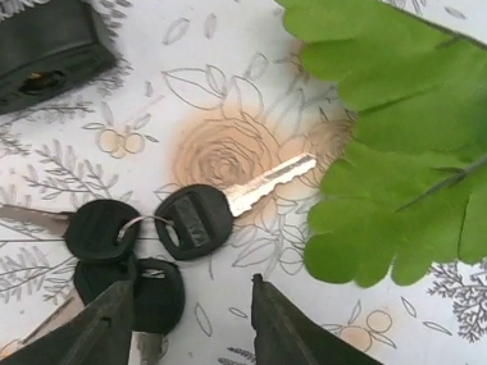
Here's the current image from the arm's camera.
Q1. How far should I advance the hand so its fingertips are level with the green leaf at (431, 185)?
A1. 1.3 inches

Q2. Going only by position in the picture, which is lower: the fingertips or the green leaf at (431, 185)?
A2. the fingertips

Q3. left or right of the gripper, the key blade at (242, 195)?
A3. right

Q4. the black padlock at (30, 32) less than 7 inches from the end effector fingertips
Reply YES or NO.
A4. YES

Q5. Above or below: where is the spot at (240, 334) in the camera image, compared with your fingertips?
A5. below

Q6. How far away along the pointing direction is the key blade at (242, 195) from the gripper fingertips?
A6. 1.9 inches

